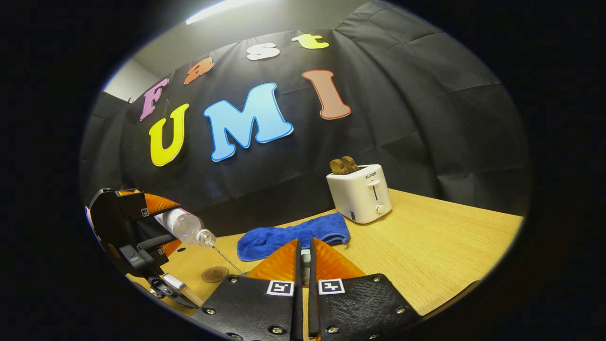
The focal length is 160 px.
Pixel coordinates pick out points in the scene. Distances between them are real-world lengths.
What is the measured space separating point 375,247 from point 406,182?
482 mm

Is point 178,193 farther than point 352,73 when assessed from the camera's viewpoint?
No

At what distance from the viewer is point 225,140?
55.5 centimetres

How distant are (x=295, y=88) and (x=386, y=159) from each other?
0.560m

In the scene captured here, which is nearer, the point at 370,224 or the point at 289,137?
the point at 370,224

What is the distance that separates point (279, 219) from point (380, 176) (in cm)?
43.0

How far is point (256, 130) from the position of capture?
1.867ft

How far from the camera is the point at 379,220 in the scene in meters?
0.361

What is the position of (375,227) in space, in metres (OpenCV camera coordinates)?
(0.182, 0.151, 0.335)

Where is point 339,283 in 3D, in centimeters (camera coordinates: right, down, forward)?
(1.9, 6.7, 6.0)

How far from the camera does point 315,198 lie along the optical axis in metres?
0.599

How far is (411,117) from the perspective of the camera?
0.509 meters

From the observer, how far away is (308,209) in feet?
1.960

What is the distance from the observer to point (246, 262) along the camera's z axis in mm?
320

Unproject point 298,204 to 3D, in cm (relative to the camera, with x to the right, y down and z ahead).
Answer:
(-2.0, 13.4, 59.3)

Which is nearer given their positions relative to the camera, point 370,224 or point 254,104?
point 370,224

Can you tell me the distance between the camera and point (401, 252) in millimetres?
200

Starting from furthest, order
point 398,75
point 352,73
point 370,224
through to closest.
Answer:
1. point 352,73
2. point 398,75
3. point 370,224

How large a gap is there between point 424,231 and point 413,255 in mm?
79

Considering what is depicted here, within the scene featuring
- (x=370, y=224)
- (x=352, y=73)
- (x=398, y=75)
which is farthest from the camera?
(x=352, y=73)

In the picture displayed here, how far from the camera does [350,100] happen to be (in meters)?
0.629

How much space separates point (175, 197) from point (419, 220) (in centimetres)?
93.4

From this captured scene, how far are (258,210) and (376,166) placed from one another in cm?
46.8
